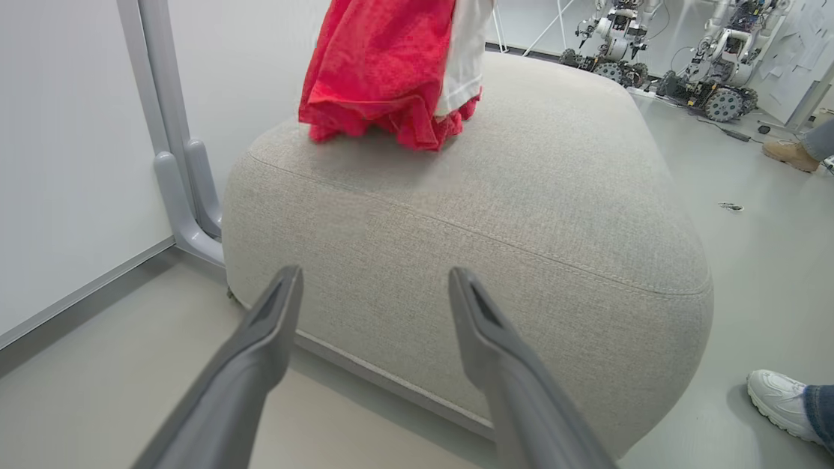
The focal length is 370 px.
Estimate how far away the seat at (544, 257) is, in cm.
39.0
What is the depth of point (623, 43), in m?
2.303
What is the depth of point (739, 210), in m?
1.164
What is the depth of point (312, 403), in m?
0.533
